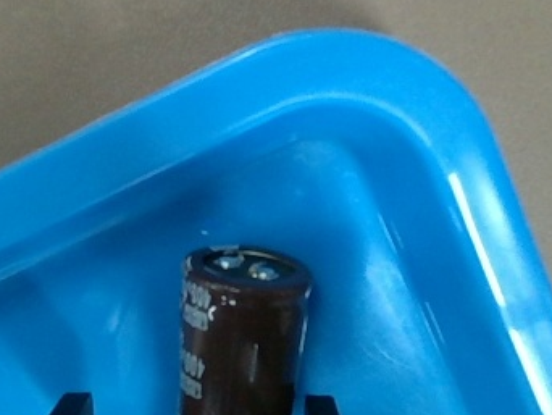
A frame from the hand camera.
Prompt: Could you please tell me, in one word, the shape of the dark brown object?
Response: Cylindrical

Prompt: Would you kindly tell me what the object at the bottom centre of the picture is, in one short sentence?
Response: It is a dark brown electrolytic capacitor.

Prompt: Is the distance from the camera to pixel (215, 325) smaller than the distance from the camera to pixel (546, 262)? Write 1 for yes and 0 for no.
Response: 1

Prompt: Estimate the camera's range to pixel (192, 60). Answer in a sentence.
Response: That's 14.8 cm.

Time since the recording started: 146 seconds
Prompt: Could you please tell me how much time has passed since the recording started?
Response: 146 seconds

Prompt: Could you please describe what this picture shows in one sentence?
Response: The picture shows a dark brown capacitor with pale printing in a blue plastic tray on a brownish-grey surface, with small black tips visible at the bottom edge.

Prompt: Which of these is closer to the viewer: the capacitor at (238, 406) or pixel (317, 268)? Answer in a sentence.
Response: The capacitor at (238, 406) is closest.

